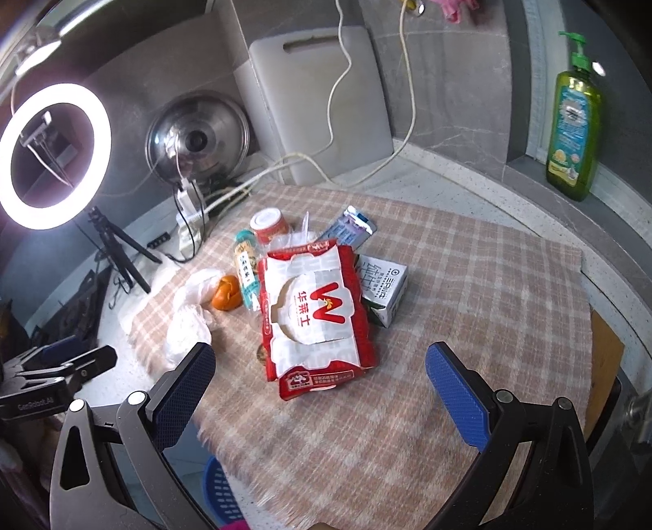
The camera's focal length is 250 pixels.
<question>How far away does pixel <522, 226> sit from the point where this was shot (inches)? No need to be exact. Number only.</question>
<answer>13</answer>
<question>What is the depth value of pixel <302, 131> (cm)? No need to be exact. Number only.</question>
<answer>46</answer>
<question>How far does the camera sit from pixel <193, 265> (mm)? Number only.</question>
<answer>428</answer>
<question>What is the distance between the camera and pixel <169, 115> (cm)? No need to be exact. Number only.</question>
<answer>48</answer>
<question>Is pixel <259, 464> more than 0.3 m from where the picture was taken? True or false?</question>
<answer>false</answer>
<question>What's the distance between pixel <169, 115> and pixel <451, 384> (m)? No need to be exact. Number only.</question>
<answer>0.76</answer>
